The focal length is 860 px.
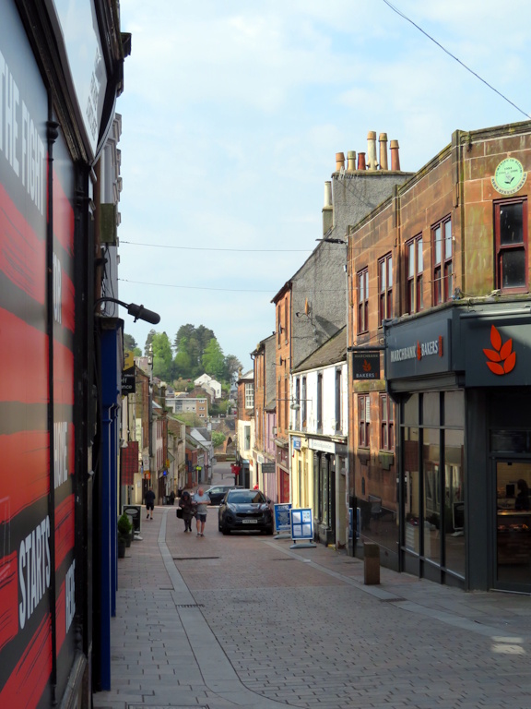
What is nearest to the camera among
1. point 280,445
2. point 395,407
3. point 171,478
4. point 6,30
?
point 6,30

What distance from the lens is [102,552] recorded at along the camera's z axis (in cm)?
829

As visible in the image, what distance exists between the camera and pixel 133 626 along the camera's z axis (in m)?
12.1

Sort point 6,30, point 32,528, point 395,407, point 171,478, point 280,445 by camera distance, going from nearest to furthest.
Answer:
point 6,30 → point 32,528 → point 395,407 → point 280,445 → point 171,478

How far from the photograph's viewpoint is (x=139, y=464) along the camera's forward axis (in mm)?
50531

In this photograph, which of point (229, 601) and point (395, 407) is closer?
point (229, 601)

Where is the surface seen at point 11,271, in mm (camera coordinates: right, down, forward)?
(-880, -286, 2994)

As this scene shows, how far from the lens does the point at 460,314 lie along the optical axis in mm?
15086

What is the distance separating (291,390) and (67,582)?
109 feet

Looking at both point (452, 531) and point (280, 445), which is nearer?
point (452, 531)

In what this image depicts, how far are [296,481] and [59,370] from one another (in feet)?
107

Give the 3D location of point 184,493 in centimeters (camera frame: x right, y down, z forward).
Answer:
(-287, 494, 3078)

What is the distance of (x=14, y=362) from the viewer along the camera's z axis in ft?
10.0

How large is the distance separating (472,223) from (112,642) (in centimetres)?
921

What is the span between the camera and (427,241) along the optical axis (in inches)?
688

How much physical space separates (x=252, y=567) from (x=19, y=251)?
17.8 meters

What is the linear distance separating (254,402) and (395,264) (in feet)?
128

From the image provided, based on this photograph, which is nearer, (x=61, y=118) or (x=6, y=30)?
(x=6, y=30)

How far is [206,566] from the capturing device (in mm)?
20391

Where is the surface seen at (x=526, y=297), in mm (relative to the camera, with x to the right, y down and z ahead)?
(4369, -948, 14453)

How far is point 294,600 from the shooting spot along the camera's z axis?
48.8 ft

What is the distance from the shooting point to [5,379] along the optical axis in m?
2.86

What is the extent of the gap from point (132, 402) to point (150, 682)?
39.4m
